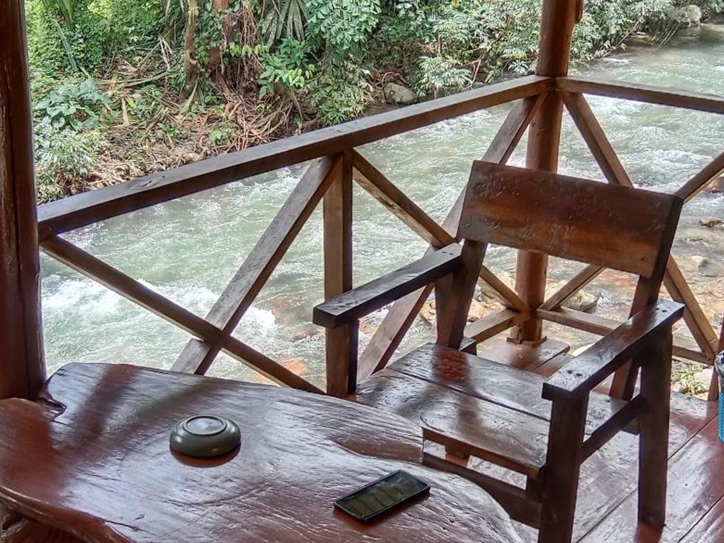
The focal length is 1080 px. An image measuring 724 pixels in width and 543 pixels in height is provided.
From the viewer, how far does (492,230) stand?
109 inches

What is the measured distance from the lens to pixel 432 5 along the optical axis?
32.1ft

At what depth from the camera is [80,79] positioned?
8.99m

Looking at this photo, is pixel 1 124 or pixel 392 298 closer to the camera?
pixel 1 124

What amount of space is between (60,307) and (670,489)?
14.4ft

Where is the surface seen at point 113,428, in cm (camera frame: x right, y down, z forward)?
(-43, 27, 185)

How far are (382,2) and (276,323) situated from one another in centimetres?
427

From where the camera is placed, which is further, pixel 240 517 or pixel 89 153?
pixel 89 153

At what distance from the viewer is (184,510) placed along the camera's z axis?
161 cm

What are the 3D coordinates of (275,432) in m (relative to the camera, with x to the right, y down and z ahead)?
(-0.15, 0.28, 1.85)

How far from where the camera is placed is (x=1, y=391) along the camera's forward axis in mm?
2145

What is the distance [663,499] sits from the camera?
2684 mm

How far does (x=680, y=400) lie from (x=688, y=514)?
2.38ft

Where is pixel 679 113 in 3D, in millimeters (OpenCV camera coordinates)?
(2729, -1354, 9303)

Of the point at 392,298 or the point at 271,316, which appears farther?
the point at 271,316

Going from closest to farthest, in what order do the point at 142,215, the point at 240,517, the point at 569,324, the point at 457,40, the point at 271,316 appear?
1. the point at 240,517
2. the point at 569,324
3. the point at 271,316
4. the point at 142,215
5. the point at 457,40

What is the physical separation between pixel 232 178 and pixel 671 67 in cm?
846

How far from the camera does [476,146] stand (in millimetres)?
8504

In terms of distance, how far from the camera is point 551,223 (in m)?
2.70

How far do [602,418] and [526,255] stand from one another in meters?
1.26

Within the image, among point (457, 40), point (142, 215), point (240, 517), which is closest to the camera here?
point (240, 517)

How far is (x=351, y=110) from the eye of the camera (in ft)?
31.1

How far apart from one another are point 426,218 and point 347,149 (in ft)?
1.35
